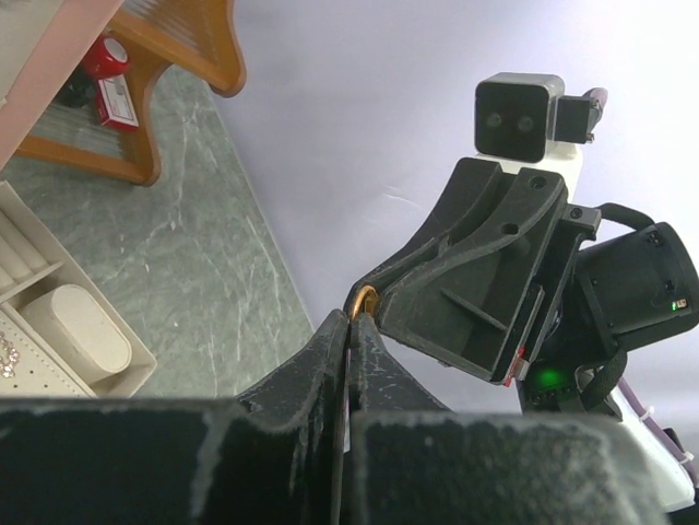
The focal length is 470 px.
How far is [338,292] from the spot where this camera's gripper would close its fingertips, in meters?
0.653

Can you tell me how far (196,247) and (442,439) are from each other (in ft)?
1.936

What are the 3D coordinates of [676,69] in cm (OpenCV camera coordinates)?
(41.6, -24.5, 57.6)

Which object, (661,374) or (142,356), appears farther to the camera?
(661,374)

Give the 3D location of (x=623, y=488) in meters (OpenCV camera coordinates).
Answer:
(0.018, 0.015, 0.030)

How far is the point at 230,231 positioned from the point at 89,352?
351mm

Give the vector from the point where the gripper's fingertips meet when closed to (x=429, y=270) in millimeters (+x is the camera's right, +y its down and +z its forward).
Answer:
(28, -15, 21)

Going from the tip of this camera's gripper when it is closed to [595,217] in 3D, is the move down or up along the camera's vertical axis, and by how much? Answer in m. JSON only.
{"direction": "up", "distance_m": 0.040}

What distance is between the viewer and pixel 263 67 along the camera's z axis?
2.495ft

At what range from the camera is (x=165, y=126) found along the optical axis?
62.0cm

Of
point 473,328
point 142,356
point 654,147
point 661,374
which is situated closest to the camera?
point 473,328

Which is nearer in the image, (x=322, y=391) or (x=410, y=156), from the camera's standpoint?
(x=322, y=391)

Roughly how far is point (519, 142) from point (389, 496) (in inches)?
9.86

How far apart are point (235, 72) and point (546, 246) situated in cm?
37.6

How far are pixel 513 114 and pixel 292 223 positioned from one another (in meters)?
0.584

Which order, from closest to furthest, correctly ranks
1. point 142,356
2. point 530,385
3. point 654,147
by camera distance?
1. point 530,385
2. point 142,356
3. point 654,147

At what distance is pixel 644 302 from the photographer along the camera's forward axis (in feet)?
0.867

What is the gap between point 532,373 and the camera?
1.027 ft

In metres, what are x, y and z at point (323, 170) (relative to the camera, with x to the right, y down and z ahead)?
(-0.040, -0.148, 0.761)

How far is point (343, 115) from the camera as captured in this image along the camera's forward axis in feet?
2.395

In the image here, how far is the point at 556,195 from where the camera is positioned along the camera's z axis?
0.692 feet

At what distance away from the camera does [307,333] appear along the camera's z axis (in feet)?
2.439

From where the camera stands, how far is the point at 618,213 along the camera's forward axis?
11.63 inches

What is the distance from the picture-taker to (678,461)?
408 millimetres

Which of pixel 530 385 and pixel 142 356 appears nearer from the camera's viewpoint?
pixel 530 385

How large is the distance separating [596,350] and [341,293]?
531 millimetres

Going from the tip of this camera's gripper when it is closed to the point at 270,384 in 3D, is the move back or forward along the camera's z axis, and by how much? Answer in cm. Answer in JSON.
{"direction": "back", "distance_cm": 6.0}
